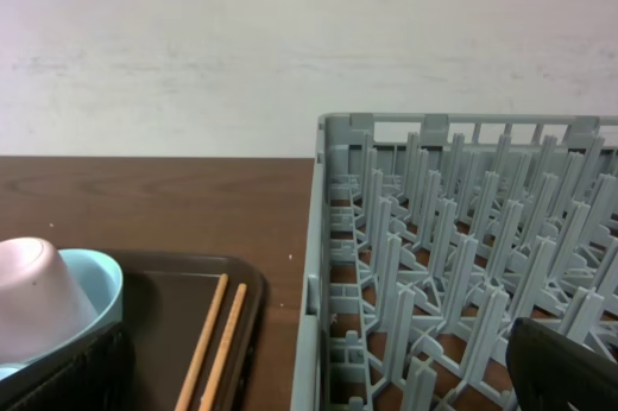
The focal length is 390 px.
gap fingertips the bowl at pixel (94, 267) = 0.28 meters.
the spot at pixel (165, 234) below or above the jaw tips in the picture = Above.
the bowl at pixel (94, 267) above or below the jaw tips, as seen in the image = Above.
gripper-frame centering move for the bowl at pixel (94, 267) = Left: 0.18 meters, down: 0.10 meters.
